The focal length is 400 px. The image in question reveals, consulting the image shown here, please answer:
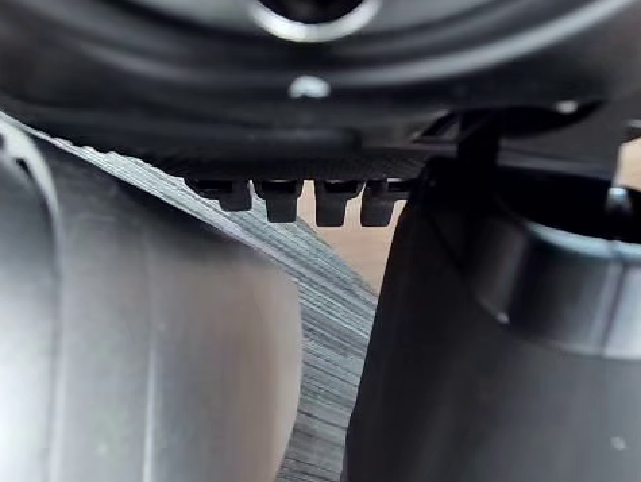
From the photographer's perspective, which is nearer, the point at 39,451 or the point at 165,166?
the point at 39,451

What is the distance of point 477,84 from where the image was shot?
0.162 feet

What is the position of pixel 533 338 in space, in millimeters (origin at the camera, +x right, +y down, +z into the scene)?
(24, 11, 46)

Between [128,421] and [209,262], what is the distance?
0.033 metres

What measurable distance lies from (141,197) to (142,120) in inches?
1.10

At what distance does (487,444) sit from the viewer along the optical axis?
5.0cm

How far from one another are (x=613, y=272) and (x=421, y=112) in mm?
28

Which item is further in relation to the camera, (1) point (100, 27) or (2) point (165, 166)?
(2) point (165, 166)

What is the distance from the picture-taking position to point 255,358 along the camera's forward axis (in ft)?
0.316

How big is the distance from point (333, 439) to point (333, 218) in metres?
0.564

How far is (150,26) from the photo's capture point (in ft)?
0.147

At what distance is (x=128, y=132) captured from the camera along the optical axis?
2.25 inches

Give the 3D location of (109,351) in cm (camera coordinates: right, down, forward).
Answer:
(-3.5, 1.8, 6.6)

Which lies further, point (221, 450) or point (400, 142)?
point (221, 450)

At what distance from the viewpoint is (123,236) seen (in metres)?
0.069

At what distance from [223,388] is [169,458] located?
0.017 m

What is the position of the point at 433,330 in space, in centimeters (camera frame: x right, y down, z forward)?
(1.5, 1.2, 5.5)

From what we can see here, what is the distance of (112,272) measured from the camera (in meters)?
0.065

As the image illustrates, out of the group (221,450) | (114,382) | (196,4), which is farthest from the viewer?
(221,450)

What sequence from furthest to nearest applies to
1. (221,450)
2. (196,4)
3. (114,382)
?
1. (221,450)
2. (114,382)
3. (196,4)

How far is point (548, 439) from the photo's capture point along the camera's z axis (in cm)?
4.7

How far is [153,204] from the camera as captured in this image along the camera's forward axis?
0.081 m
